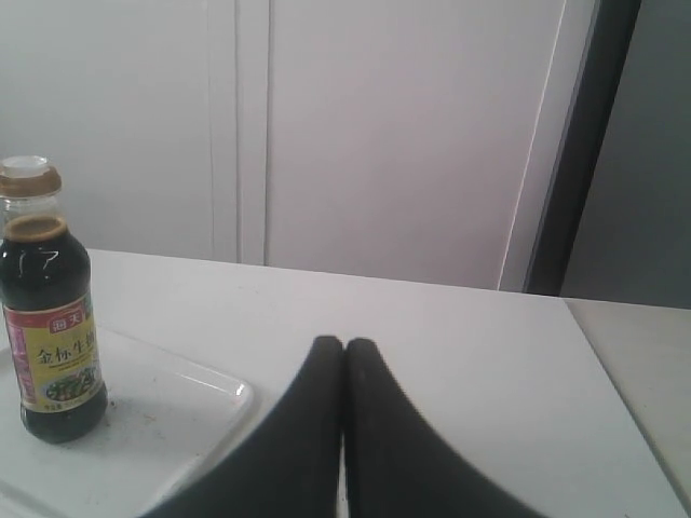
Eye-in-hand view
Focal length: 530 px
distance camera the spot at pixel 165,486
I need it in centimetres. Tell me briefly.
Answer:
From the lens, the spot at pixel 165,486 is about 41.5 centimetres away.
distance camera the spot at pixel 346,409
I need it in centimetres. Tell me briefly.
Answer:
From the lens, the spot at pixel 346,409 is about 9.4 centimetres away.
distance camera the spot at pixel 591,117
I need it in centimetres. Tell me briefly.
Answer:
From the lens, the spot at pixel 591,117 is about 101.6 centimetres away.
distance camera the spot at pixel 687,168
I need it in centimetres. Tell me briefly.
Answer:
From the lens, the spot at pixel 687,168 is about 93.8 centimetres away.
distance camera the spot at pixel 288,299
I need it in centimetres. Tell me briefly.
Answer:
From the lens, the spot at pixel 288,299 is about 67.7 centimetres away.
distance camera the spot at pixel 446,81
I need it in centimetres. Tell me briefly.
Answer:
From the lens, the spot at pixel 446,81 is about 106.5 centimetres away.
